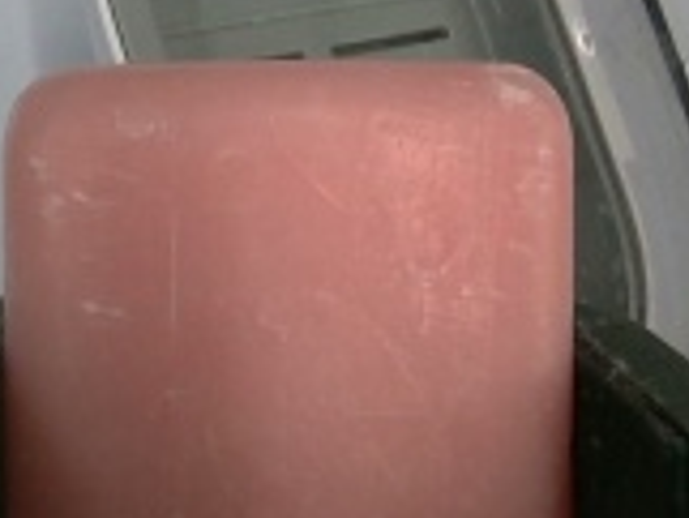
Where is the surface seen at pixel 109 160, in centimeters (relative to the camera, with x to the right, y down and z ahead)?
(-1.8, -0.8, 7.0)

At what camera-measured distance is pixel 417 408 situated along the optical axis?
0.072 m

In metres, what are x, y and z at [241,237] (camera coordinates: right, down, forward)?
(-0.008, -0.002, 0.071)

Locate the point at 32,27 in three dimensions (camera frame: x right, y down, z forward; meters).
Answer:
(-0.067, -0.050, 0.194)

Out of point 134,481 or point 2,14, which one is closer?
point 134,481

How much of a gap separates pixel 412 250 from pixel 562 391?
18 mm

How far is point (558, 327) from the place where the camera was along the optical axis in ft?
0.257

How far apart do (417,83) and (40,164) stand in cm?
3.0

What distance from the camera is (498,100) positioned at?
7.7cm

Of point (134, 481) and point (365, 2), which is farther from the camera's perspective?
point (365, 2)

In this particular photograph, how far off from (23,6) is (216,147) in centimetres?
14.5

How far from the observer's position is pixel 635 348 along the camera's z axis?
0.277ft

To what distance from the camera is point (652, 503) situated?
72mm

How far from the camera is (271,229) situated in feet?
0.234

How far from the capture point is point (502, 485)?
7.4cm

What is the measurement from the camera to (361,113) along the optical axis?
74 mm

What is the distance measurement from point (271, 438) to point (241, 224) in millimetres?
16

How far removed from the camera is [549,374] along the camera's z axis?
0.077 meters
